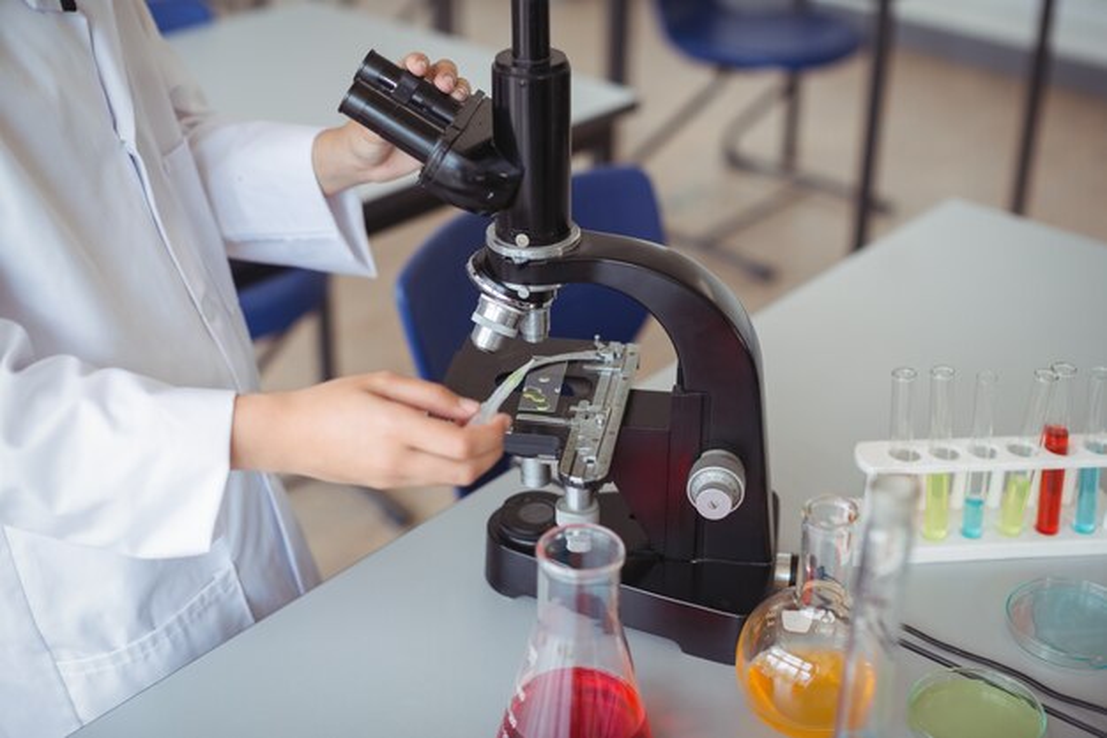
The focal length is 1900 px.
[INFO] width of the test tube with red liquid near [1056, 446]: 2 cm
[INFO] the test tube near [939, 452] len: 15 cm
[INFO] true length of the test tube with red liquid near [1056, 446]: 15 cm
